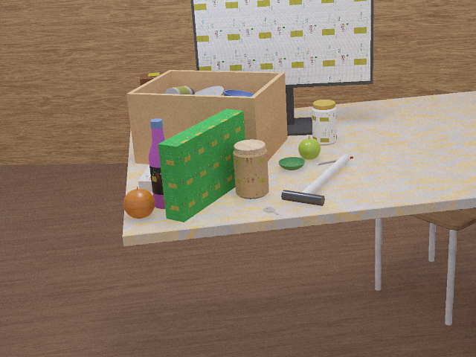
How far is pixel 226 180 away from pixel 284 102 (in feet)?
1.493

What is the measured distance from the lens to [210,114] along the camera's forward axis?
79.43 inches

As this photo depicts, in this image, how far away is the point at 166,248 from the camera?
369.5 cm

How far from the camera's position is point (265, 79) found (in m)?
2.228

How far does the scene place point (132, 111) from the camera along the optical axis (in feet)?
6.897

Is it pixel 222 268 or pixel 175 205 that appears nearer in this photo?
pixel 175 205

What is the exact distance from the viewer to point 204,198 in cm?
181.1

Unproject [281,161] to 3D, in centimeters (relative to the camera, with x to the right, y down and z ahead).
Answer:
(12.7, -4.9, 205.6)

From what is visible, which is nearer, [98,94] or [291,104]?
[291,104]

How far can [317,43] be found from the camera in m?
2.279

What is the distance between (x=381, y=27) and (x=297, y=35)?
2.279m

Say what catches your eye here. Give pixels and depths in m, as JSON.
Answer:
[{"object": "box", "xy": [200, 163], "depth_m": 1.770}, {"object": "jar", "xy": [251, 169], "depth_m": 1.816}]

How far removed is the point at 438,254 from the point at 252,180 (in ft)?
6.251

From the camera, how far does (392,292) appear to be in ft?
10.330

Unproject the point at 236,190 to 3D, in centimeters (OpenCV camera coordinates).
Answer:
(-0.5, 3.3, 187.5)

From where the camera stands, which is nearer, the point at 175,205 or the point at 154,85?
the point at 175,205

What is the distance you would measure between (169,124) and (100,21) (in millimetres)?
2750

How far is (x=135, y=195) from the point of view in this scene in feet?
5.740
